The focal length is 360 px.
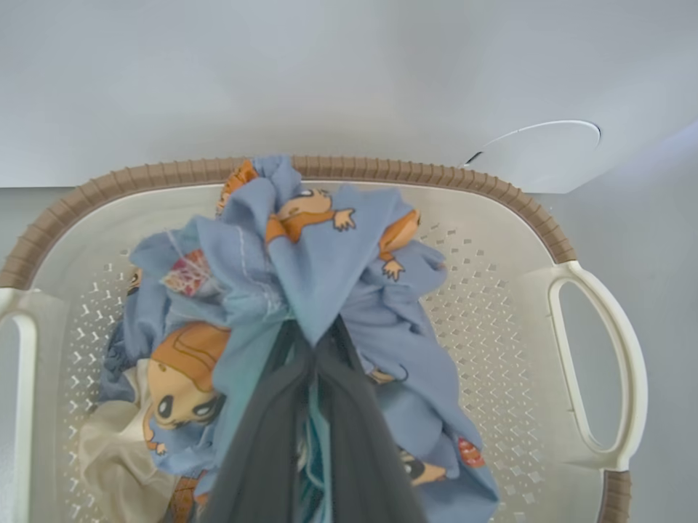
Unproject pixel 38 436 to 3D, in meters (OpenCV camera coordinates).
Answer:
(-0.143, 0.082, 0.151)

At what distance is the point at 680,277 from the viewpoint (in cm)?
42.9

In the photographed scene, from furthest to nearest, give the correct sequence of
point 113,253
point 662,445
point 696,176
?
point 696,176 → point 662,445 → point 113,253

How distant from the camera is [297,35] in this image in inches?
6.52

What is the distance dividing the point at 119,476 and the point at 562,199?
473 millimetres

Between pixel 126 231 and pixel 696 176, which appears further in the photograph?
pixel 696 176

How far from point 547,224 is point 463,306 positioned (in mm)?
89

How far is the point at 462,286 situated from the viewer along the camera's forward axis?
0.270m

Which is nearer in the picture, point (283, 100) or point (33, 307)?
point (33, 307)

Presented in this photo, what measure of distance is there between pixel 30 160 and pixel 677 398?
2.022ft

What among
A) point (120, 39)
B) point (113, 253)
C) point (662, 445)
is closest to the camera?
point (120, 39)

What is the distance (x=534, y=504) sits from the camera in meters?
0.202

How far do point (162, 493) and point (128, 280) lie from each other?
0.126 meters

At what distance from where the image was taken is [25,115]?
18.1cm

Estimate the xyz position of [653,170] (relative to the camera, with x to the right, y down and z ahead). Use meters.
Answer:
(0.396, -0.119, 0.474)

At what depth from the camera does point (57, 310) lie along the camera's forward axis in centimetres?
16.9

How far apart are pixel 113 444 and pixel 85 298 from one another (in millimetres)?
81

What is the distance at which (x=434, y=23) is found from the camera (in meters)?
0.172

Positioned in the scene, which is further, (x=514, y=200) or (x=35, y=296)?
(x=514, y=200)

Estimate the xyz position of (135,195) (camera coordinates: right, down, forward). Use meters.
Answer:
(-0.107, -0.033, 0.169)

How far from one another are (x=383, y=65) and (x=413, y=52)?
0.017 metres

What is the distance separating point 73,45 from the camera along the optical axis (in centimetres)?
14.7

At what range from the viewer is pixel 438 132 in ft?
0.887
